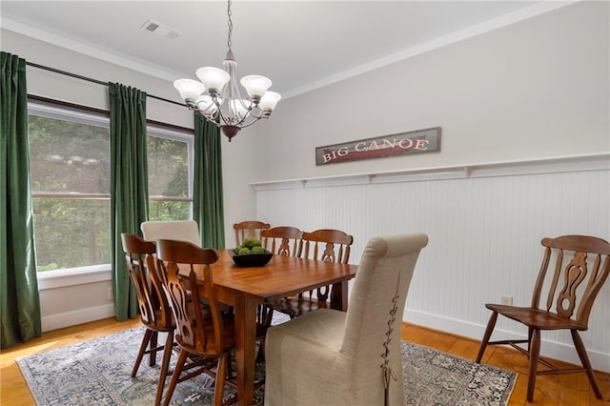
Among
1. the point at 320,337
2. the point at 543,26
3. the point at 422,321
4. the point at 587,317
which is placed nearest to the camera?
the point at 320,337

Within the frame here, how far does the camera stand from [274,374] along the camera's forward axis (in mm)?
1541

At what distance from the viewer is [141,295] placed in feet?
6.01

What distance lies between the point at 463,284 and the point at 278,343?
1.93 m

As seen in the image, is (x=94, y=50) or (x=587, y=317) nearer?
(x=587, y=317)

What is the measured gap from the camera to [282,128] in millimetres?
4211

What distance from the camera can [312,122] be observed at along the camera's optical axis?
3.86 metres

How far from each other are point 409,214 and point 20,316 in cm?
355

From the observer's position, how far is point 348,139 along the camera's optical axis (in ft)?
11.5

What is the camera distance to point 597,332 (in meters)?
2.12

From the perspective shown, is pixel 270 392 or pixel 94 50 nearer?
pixel 270 392

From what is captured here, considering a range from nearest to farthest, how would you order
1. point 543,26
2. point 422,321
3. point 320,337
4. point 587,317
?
point 320,337 → point 587,317 → point 543,26 → point 422,321

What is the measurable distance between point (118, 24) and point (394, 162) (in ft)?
9.32

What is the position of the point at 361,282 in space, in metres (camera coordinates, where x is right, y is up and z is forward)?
(0.24, -0.33, 1.26)

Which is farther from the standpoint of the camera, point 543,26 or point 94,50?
point 94,50

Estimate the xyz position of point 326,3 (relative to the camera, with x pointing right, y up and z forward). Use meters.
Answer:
(0.17, 1.56, 2.35)

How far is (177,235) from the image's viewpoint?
104 inches

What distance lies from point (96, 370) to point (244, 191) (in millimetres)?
2723

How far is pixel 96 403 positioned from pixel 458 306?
278 cm

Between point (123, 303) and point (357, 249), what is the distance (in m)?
2.50

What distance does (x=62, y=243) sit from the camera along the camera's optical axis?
9.57ft

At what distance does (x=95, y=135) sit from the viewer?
10.1 feet

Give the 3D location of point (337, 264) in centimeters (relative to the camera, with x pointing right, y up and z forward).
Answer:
(23, -43, 212)
